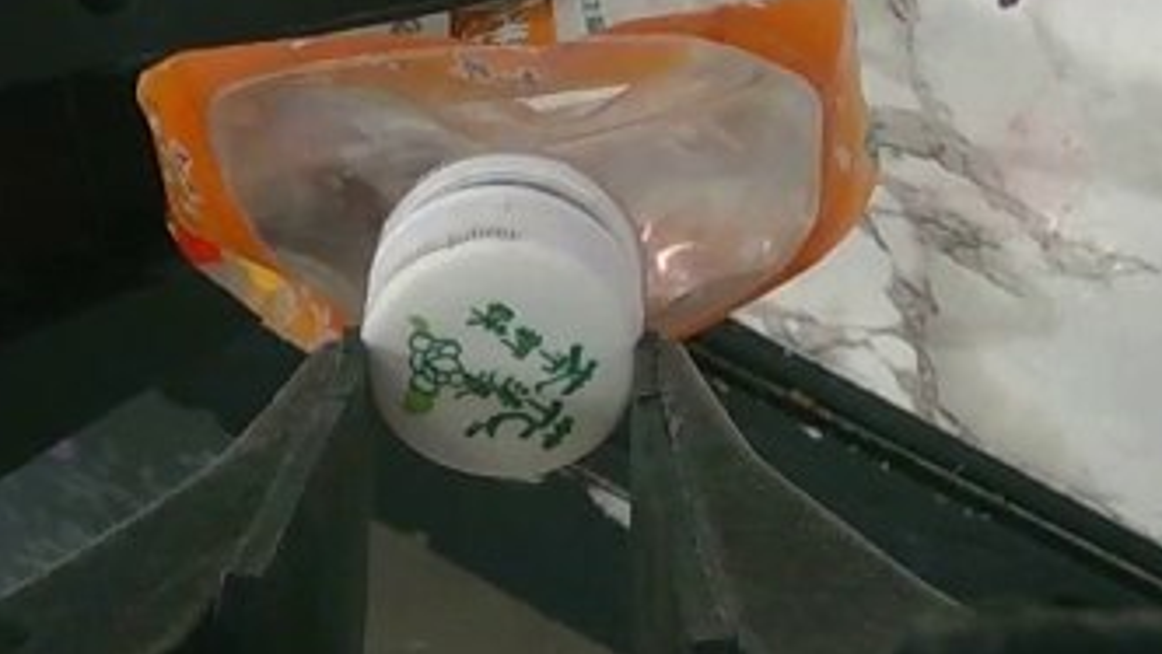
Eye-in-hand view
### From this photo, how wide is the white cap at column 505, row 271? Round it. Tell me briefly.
Somewhere near 0.03 meters.

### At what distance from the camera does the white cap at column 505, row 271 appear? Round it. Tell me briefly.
Close to 0.14 meters.

